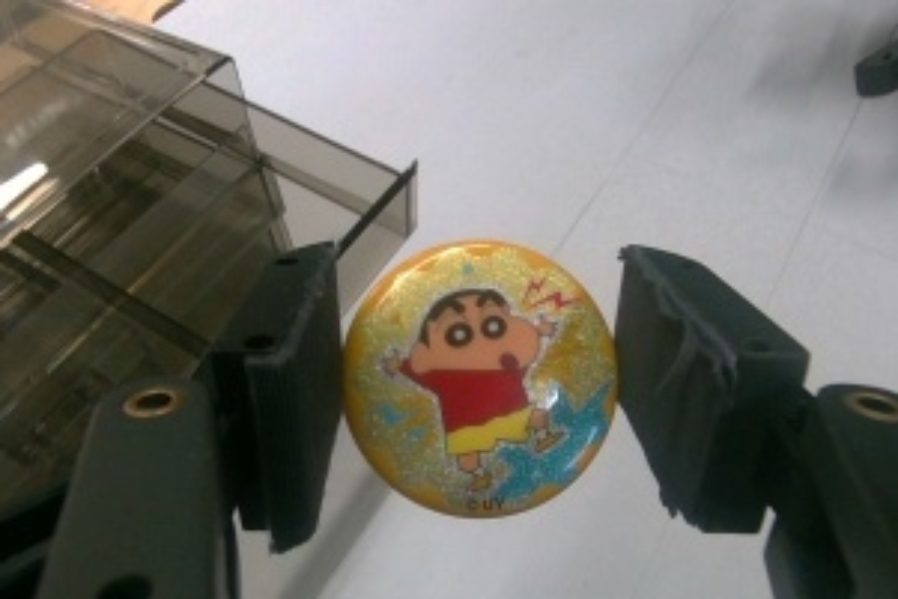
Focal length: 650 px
depth reading for the round cartoon badge = 0.09 metres.
the round cartoon badge breadth = 0.04 metres.
